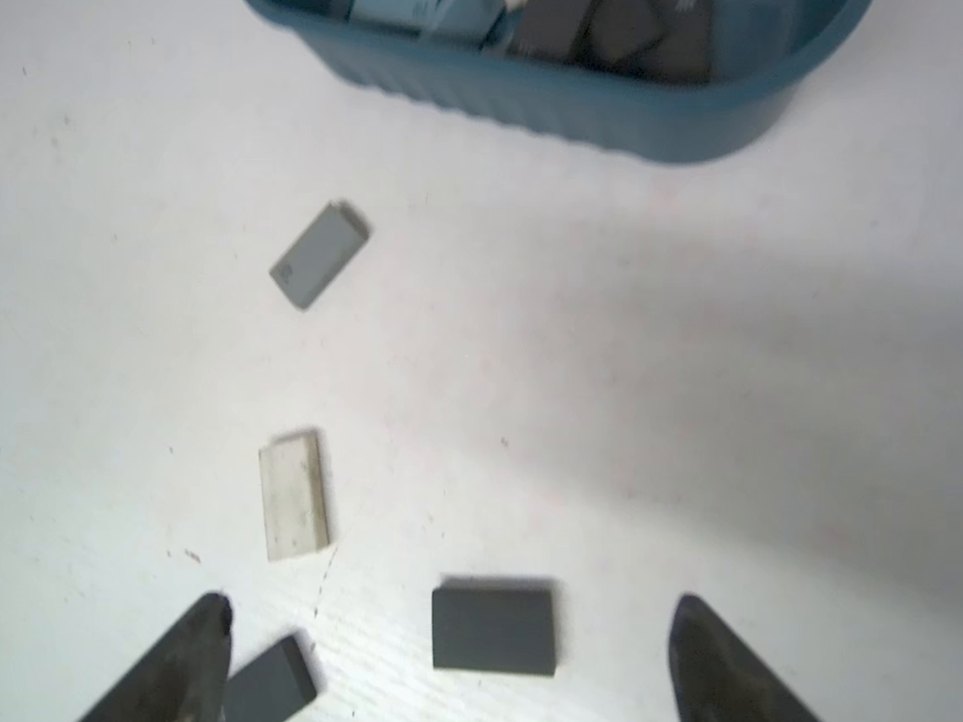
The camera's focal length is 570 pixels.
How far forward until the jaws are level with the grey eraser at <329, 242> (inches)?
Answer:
7.4 inches
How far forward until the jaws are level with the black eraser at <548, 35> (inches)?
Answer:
7.1 inches
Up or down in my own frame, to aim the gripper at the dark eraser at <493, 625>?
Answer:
down
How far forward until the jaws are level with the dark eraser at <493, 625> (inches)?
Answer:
2.9 inches
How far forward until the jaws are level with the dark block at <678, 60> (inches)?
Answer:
7.1 inches
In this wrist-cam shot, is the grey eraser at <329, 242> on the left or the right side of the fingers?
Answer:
left
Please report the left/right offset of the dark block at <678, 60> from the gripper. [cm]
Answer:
9.3 centimeters right
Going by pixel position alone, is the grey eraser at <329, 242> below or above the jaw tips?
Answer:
above
